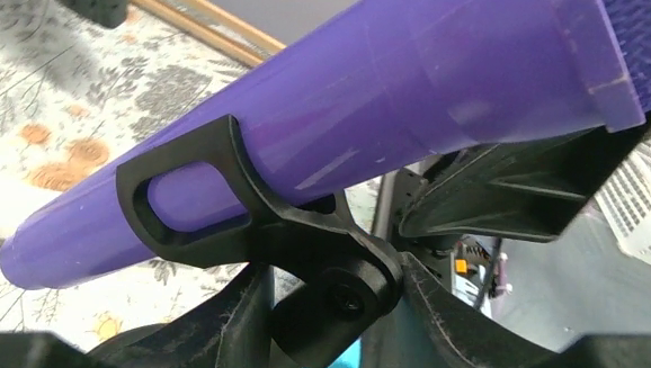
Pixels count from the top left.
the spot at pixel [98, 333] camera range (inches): 11.3
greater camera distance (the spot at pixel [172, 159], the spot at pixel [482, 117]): spot at pixel [172, 159]
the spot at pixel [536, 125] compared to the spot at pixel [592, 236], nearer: spot at pixel [536, 125]
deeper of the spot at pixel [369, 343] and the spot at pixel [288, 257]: spot at pixel [369, 343]
